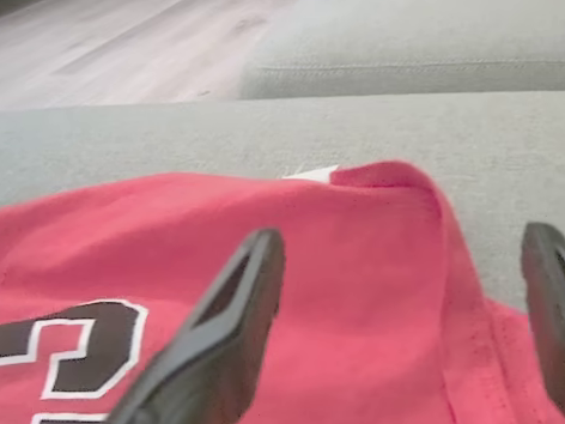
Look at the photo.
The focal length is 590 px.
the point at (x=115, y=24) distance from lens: 241.4 cm.
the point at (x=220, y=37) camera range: 204.9 cm.
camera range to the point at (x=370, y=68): 62.6 cm.
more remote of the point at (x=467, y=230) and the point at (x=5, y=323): The point at (x=467, y=230).
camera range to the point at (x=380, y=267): 21.1 cm.
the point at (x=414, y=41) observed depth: 63.1 cm.
